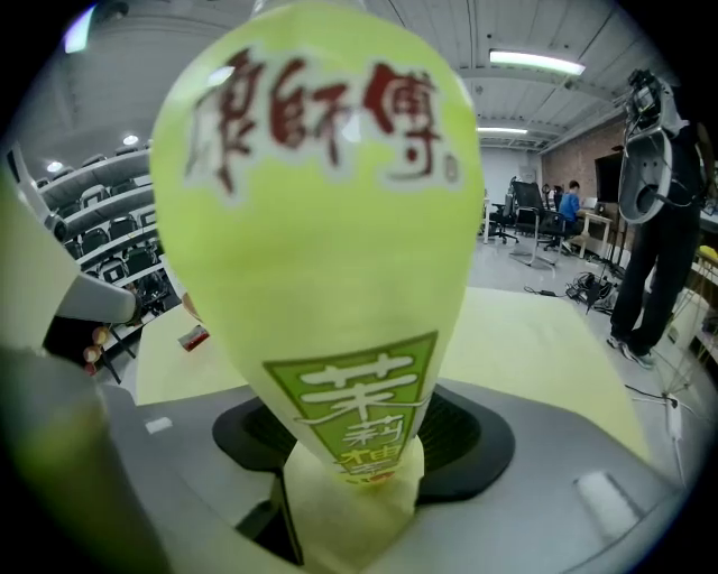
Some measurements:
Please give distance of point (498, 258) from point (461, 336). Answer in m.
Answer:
Somewhere around 2.217 m.
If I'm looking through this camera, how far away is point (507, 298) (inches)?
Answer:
About 9.8 in.
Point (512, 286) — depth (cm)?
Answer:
Approximately 108.9 cm.
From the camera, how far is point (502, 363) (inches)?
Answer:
Depth: 5.9 in.
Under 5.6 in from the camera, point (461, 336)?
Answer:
no
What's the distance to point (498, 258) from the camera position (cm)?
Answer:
170.6 cm from the camera.
